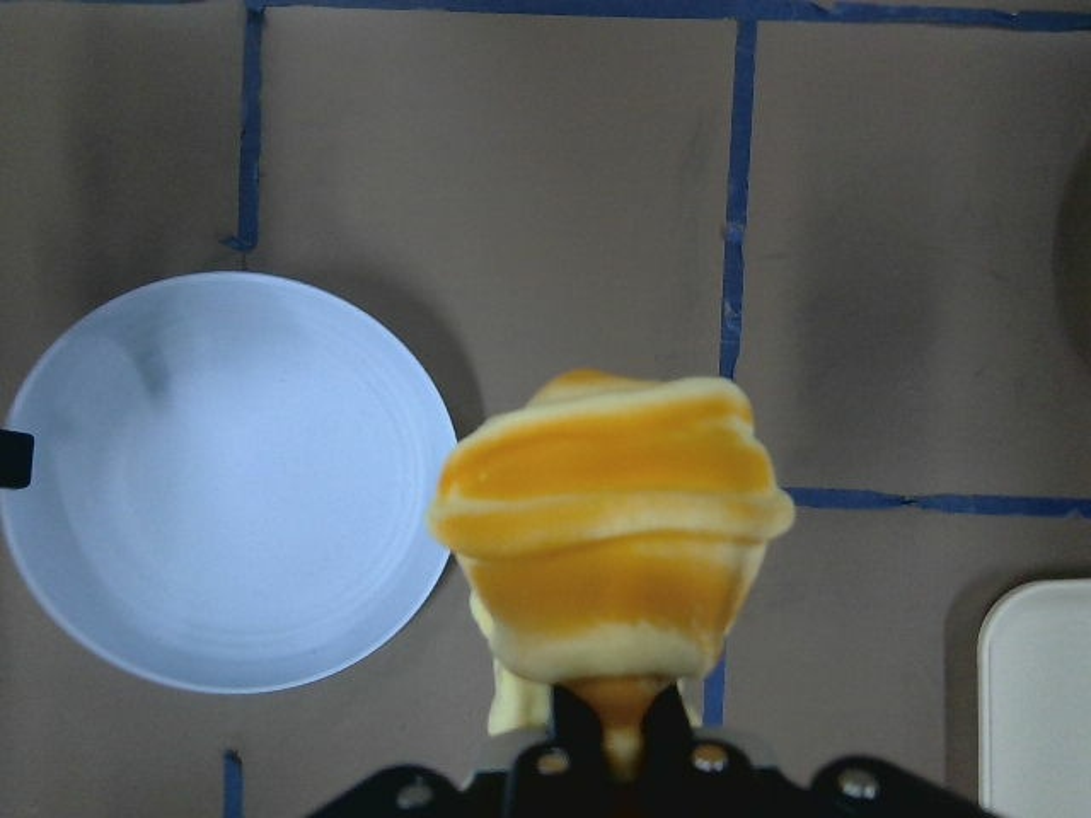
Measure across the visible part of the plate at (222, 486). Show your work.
Real span ≈ 20.9 cm
Edge pixels: (214, 691), (239, 273)
Span in the image = √((239 - 214)² + (691 - 273)²) = 419 px
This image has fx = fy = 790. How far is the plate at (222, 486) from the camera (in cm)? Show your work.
Distance = focal length · real span / span in the image = 790 · 20.9 / 419 = 39.4 cm
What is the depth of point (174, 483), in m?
0.40
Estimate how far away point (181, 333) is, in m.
0.39
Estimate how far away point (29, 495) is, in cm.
38.6
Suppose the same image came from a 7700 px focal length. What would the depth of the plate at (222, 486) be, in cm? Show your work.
Distance = focal length · real span / span in the image = 7700 · 20.9 / 419 = 384.1 cm
